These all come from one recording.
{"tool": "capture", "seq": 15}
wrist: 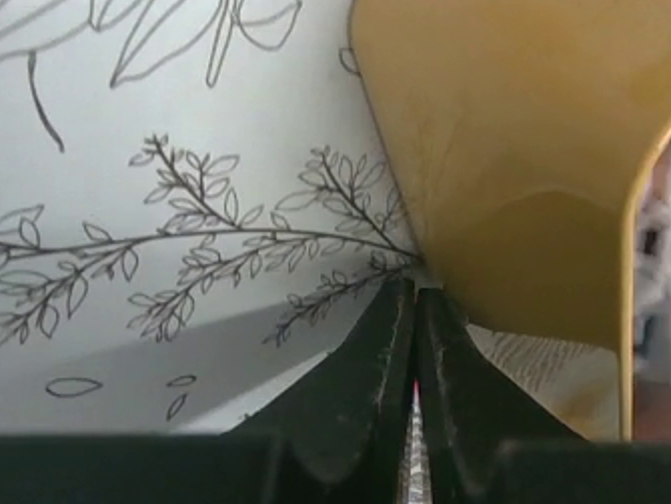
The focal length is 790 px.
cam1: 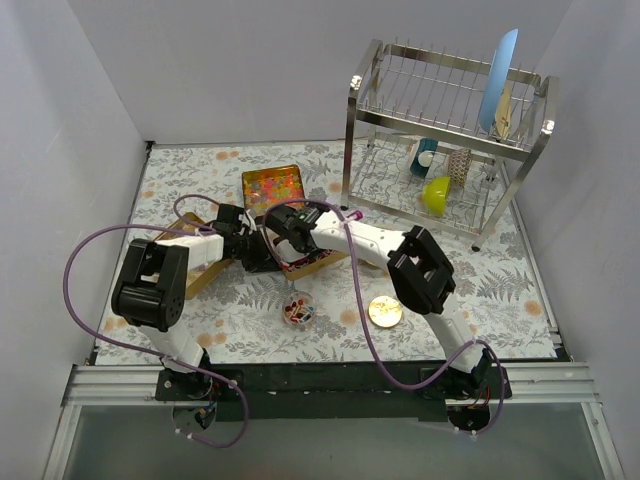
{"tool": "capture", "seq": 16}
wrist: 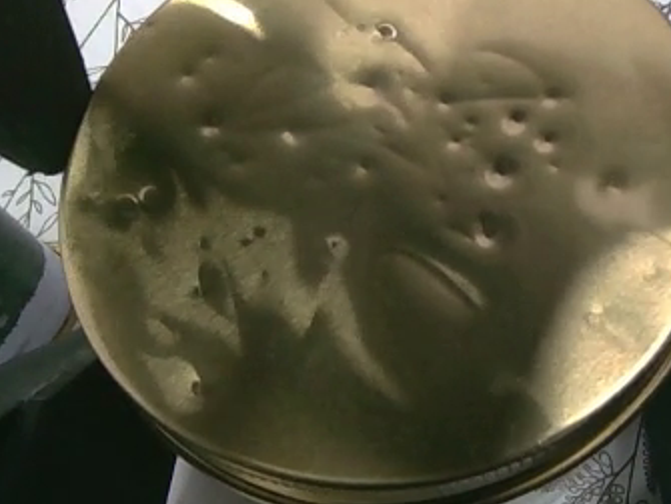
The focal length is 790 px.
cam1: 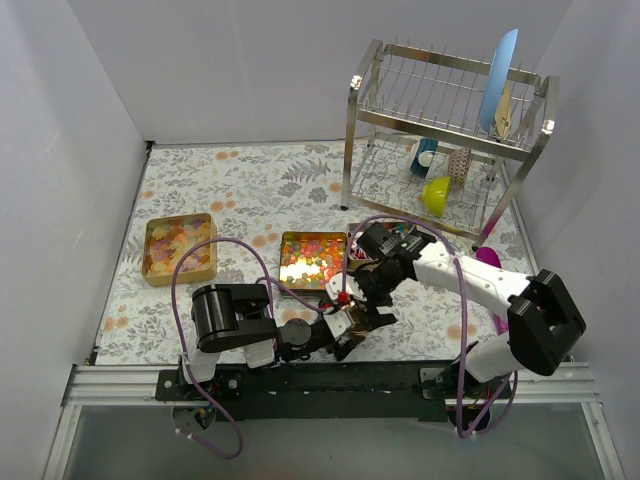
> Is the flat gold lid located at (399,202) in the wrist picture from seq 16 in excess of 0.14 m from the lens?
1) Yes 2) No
2
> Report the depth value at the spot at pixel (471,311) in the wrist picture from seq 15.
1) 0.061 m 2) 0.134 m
2
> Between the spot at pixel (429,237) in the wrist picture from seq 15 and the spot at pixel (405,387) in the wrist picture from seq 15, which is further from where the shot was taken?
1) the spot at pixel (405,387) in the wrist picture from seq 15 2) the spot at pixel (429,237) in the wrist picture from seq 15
2
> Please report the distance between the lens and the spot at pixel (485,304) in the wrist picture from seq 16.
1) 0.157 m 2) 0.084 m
2
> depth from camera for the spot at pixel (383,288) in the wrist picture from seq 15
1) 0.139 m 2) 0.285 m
1
